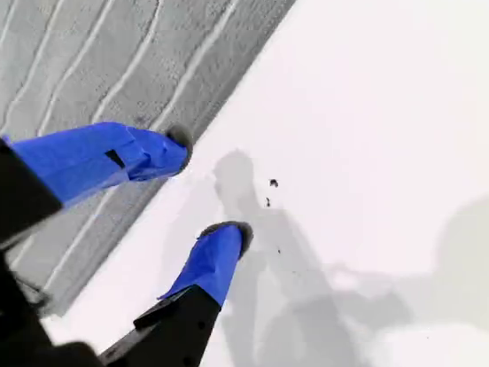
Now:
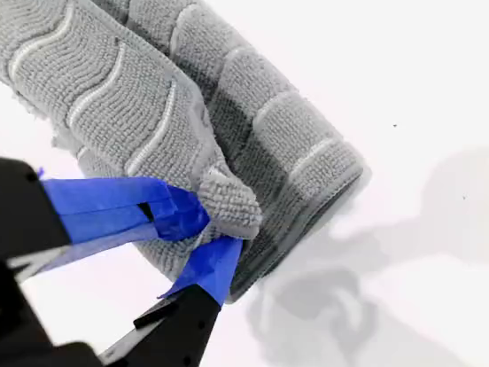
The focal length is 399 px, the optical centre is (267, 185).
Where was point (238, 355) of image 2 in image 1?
out of view
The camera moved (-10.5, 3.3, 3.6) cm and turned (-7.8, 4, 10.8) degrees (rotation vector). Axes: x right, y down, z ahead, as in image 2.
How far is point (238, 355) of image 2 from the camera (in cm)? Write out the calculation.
Same point in image 1: out of view, so can't triangulate
Depth ≈ 19.4 cm
